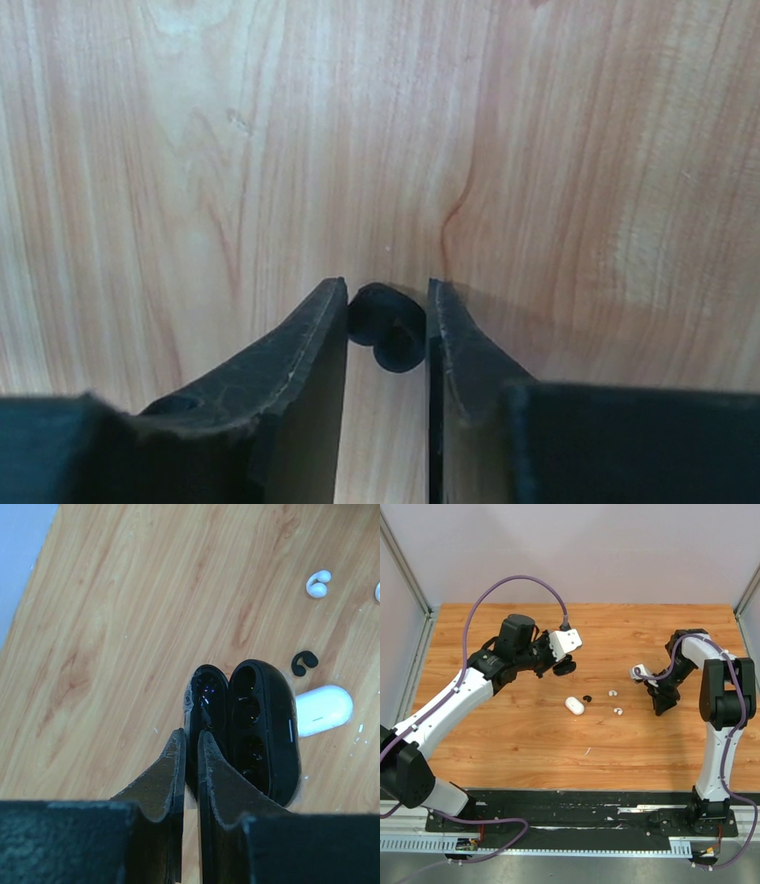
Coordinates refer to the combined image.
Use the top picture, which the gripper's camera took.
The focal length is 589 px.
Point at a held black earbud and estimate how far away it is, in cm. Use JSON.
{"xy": [386, 322], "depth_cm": 15.0}
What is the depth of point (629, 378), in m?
0.143
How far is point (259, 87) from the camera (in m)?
0.151
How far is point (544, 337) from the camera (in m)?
0.147
